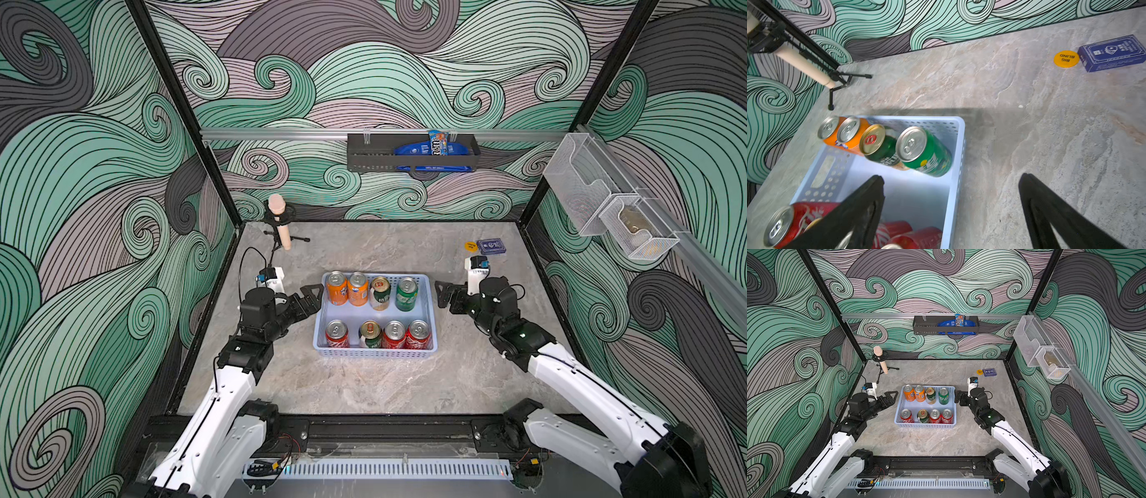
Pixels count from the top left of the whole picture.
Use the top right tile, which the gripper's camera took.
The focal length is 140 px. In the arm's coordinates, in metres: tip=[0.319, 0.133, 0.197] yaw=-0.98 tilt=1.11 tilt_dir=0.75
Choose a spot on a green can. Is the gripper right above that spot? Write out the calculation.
Green can: pixel (926, 153)
Spot straight below the gripper: (983, 219)
Gap right in the picture: about -0.061 m
Gap up in the picture: about 0.074 m
Picture right, in the arm's axes = (cos(yaw), sin(yaw)) = (cos(-0.98), sin(-0.98)) = (0.557, -0.830)
Picture up, in the arm's axes = (-sin(yaw), cos(yaw)) = (0.830, 0.557)
Move = gap right * picture right + gap up * picture up = -0.061 * (0.557, -0.830) + 0.074 * (0.830, 0.557) = (0.027, 0.092) m
Goal = tip + move = (0.319, 0.133) + (0.027, 0.092) = (0.346, 0.225) m
Length of the move = sqrt(0.027^2 + 0.092^2) = 0.096 m
Lined up (within 0.02 m)? 0.096 >= 0.02, so no
